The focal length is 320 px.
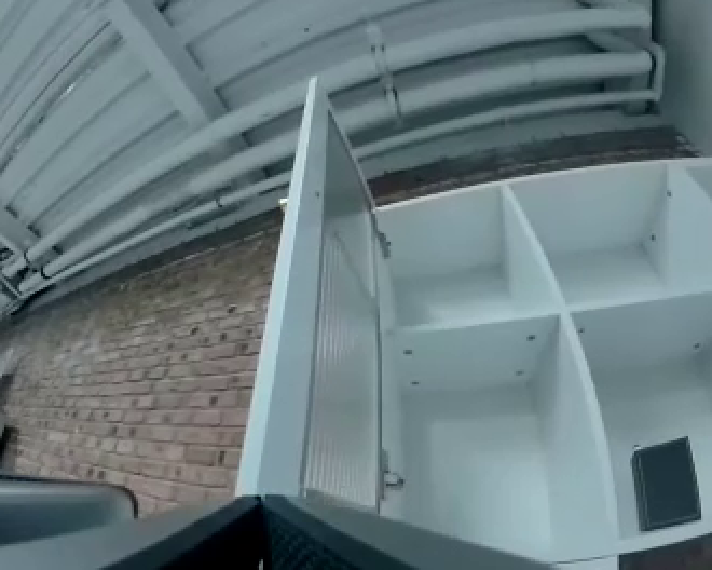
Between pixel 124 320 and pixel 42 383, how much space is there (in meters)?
0.736

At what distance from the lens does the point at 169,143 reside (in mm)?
1530

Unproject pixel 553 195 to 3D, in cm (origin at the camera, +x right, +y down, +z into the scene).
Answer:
(41.8, -19.4, 67.6)

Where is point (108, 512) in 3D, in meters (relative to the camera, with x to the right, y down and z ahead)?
(-0.083, 0.079, 0.074)

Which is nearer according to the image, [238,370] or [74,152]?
[238,370]

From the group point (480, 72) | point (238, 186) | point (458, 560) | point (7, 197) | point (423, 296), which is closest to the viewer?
point (458, 560)

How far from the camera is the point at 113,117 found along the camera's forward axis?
53.71 inches

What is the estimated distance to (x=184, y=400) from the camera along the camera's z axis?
0.907m

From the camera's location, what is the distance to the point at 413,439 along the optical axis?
0.606 m

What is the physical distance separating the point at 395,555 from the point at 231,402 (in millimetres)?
924

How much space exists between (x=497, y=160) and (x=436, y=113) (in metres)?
0.280

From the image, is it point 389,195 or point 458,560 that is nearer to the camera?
point 458,560

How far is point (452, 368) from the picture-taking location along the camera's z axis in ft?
1.903

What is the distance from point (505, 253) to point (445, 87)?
682 mm

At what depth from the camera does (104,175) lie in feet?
5.257

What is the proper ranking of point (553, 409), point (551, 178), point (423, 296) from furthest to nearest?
point (423, 296) > point (551, 178) > point (553, 409)

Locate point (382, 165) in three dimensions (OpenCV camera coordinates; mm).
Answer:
(119, -489, 1356)

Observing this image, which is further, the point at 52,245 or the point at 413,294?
the point at 52,245

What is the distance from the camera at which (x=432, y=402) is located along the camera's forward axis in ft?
2.120

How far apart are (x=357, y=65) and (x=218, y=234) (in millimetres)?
957

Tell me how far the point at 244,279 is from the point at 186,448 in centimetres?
66.1

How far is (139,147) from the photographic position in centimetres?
151.6

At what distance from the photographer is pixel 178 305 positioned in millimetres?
1248
